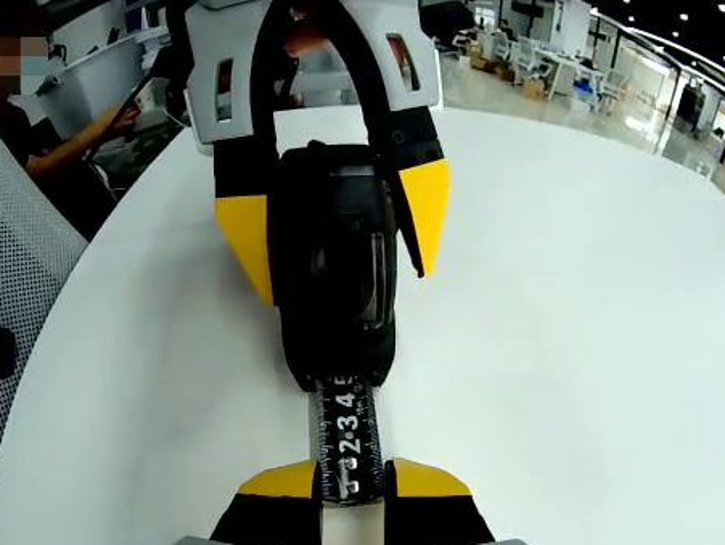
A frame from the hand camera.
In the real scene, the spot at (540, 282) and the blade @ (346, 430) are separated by 163 mm, point to point.
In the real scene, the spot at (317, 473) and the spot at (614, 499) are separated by 148 mm, point to point.
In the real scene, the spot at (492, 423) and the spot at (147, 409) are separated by 174 mm, point to point.
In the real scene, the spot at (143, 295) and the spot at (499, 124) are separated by 472 mm, point to point.
